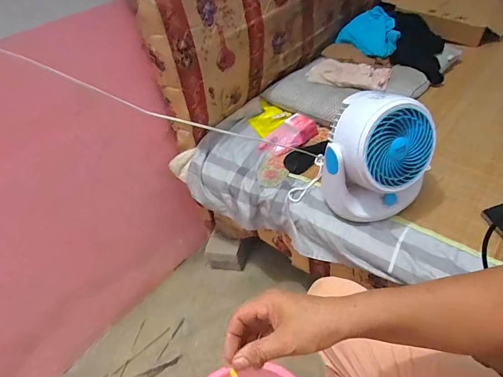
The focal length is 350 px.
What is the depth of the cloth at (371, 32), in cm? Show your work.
Endpoints: (344, 26), (396, 48)
Actual span: about 20.0 cm
Span in pixels = sqrt((396 - 344)^2 + (48 - 26)^2) = 56 px
Distance from the camera = focal length * actual span / span in pixels = 350 * 20.0 / 56 = 125.0 cm
